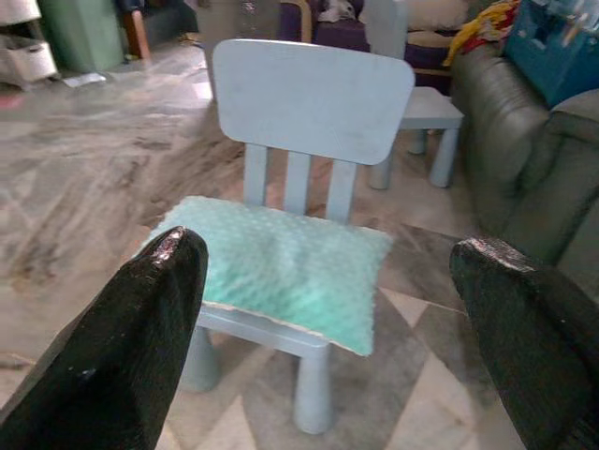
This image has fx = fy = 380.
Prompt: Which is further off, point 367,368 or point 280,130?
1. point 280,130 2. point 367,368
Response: 2

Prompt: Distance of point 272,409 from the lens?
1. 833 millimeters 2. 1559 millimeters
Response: 1

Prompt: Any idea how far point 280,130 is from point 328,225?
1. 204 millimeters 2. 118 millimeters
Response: 1

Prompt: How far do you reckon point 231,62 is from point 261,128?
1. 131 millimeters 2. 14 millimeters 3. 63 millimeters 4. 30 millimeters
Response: 1

